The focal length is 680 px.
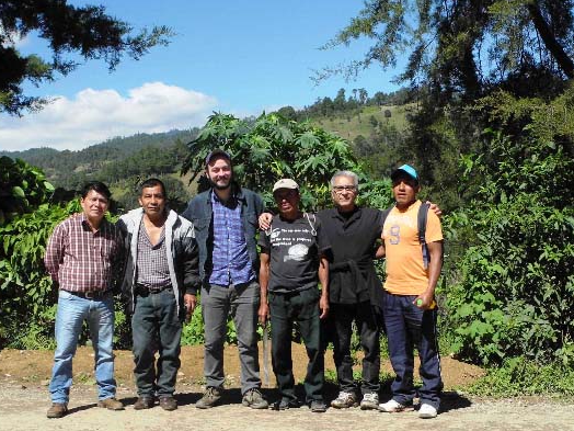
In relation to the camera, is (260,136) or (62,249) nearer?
(62,249)

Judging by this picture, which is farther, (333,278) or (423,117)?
(423,117)

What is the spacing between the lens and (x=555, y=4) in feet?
27.2

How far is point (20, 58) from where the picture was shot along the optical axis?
39.3 ft

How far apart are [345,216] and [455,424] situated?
1.64 m

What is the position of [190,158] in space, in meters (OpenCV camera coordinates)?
(-1.09, -0.64, 7.65)

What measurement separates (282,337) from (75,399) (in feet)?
6.16

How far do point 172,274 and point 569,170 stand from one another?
11.9 feet

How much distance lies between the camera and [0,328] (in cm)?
717

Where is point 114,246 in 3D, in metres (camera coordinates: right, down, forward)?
(-1.30, 0.23, 5.18)

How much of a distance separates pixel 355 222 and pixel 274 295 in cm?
81

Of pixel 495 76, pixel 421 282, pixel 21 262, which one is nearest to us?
pixel 421 282

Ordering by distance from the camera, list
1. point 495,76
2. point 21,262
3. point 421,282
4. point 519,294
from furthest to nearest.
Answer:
point 495,76 → point 21,262 → point 519,294 → point 421,282

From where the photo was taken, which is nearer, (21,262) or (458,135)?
(21,262)

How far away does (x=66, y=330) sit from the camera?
505 cm

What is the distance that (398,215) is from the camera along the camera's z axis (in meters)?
4.93

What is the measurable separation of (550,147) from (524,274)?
4.06ft

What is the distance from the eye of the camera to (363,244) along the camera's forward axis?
16.3 feet

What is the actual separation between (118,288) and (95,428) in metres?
1.10

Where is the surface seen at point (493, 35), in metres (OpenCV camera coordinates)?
(2.50, -2.17, 8.16)

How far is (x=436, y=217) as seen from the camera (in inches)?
189

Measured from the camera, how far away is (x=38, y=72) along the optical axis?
13596mm

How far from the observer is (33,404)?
216 inches
